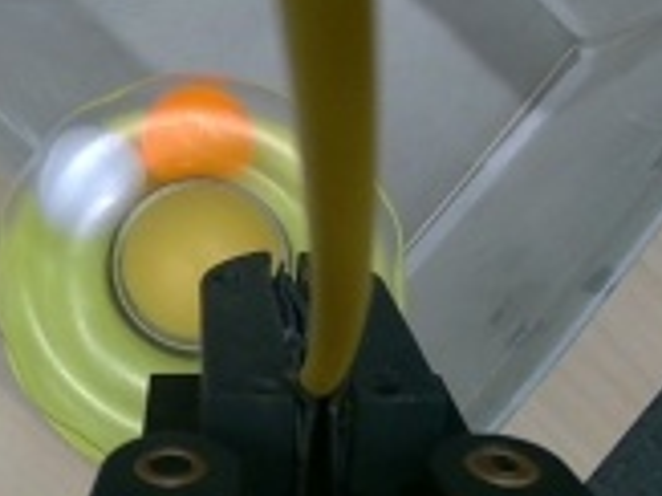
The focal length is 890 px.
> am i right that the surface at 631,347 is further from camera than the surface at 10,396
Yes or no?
Yes
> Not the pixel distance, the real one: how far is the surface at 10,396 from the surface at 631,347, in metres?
0.334 metres
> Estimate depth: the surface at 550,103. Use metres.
0.499 metres
